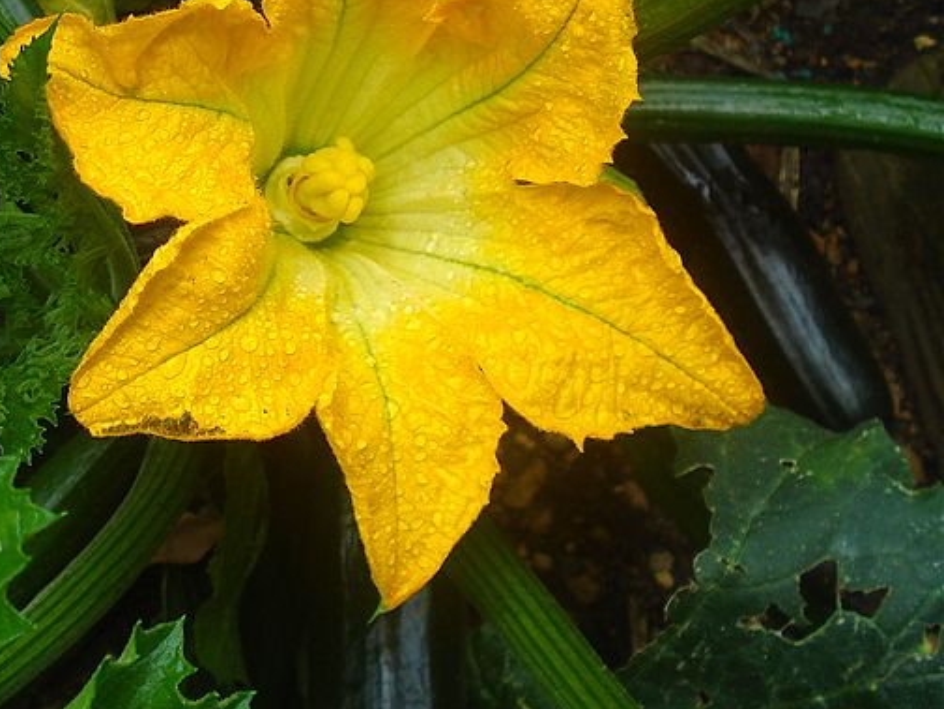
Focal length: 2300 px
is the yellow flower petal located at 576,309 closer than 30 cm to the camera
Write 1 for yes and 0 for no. 0
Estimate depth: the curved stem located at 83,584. About 60.2 cm.
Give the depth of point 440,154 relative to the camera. About 56.5 cm.
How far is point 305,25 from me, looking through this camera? About 54.4 cm.
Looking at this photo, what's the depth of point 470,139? About 55.9 cm.
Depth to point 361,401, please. About 52.2 cm.
